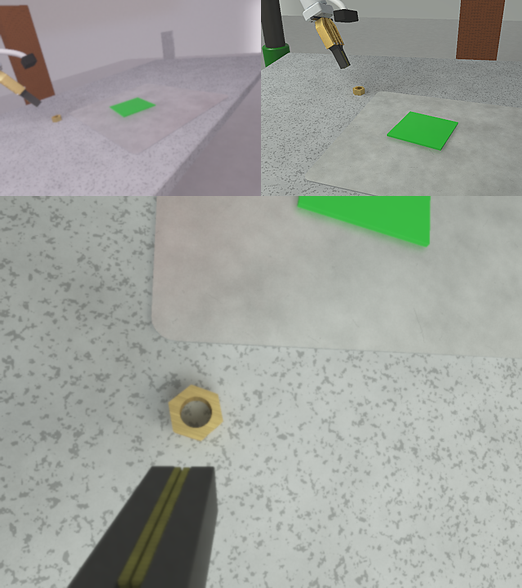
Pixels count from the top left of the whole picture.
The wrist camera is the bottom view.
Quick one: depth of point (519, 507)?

20.0 cm.

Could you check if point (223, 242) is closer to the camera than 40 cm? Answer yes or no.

Yes.

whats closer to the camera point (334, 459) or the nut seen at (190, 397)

The nut seen at (190, 397).

